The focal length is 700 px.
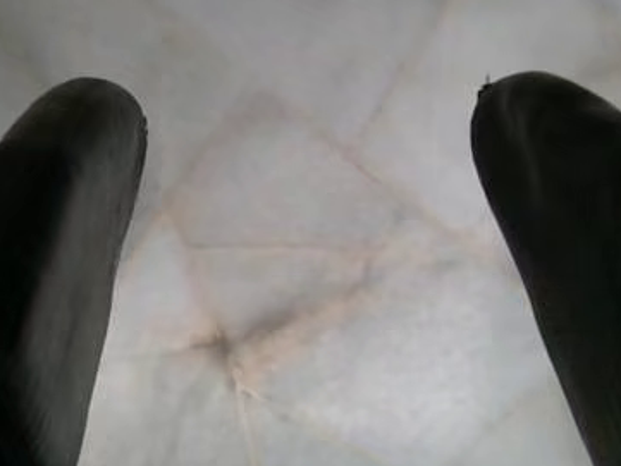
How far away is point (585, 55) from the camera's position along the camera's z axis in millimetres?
647

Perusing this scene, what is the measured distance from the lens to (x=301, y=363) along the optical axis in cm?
65.8

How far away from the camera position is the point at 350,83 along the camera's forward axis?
61.7cm

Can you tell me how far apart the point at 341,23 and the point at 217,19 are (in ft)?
0.358

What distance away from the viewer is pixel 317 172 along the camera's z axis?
2.060 feet

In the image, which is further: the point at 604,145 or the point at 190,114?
the point at 190,114

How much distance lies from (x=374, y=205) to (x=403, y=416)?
0.679 feet

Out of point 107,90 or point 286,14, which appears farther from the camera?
point 286,14

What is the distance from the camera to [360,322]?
0.660 metres

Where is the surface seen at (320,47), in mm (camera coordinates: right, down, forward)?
(9, -165, 607)

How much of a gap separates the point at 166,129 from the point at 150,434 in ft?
0.919

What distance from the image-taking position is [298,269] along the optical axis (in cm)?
64.2

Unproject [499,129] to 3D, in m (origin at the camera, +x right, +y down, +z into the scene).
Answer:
(0.025, -0.014, 0.093)

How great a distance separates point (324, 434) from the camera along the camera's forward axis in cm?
67.3

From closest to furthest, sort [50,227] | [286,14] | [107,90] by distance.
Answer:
[50,227] → [107,90] → [286,14]

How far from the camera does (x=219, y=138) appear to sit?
0.608m

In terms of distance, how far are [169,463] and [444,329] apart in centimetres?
28.6

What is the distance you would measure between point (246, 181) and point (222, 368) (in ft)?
0.573

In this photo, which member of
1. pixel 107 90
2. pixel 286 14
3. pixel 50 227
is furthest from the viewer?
pixel 286 14

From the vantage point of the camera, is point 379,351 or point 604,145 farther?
point 379,351

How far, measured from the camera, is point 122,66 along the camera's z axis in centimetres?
58.3

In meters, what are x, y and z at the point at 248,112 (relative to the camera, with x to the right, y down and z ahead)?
(-0.055, -0.107, 0.608)

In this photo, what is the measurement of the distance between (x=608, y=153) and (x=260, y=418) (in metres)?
0.617
